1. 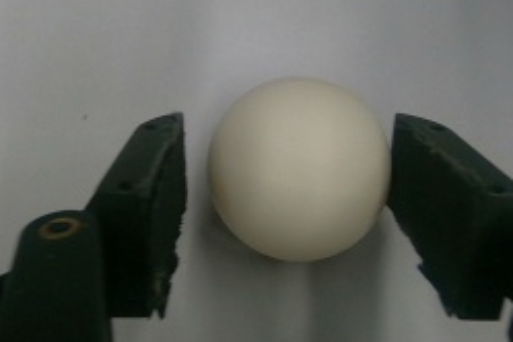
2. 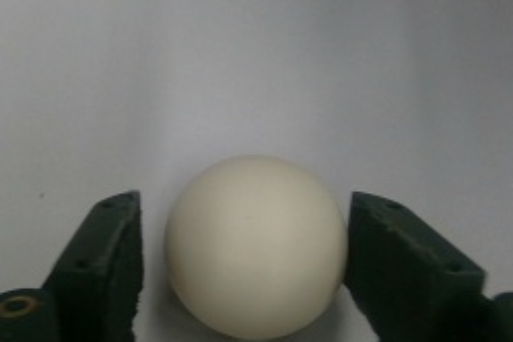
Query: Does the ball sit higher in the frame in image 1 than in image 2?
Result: yes
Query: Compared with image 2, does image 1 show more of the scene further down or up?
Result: down
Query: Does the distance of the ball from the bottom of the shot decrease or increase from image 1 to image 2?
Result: decrease
